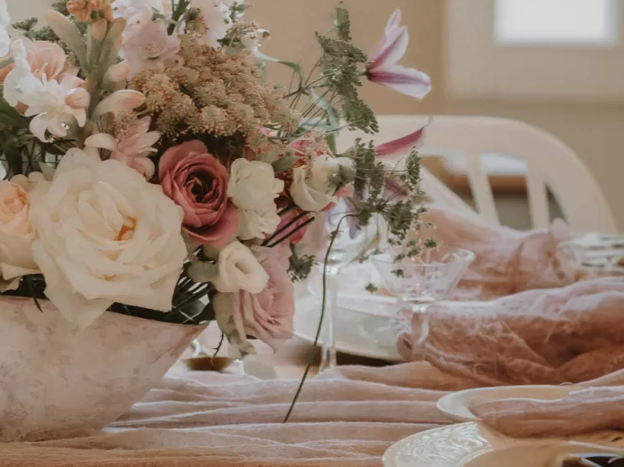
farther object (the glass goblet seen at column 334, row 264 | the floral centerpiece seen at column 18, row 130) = the glass goblet
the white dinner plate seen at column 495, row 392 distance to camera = 1.35m
